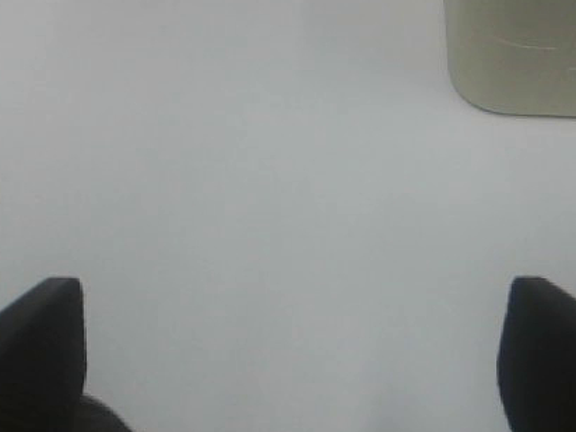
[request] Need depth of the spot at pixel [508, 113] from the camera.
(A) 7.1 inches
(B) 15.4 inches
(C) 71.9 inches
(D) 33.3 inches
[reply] B
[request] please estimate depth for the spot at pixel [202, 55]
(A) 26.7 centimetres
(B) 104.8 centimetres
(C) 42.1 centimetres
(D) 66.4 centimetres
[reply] C
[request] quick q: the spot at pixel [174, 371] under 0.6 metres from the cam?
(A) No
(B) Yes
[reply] B
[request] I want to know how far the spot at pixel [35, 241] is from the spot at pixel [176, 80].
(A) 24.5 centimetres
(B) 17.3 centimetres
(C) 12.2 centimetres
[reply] C
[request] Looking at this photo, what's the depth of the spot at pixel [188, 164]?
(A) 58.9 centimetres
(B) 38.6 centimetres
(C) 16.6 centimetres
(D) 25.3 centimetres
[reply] B
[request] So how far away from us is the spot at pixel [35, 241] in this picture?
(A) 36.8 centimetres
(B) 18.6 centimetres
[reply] A
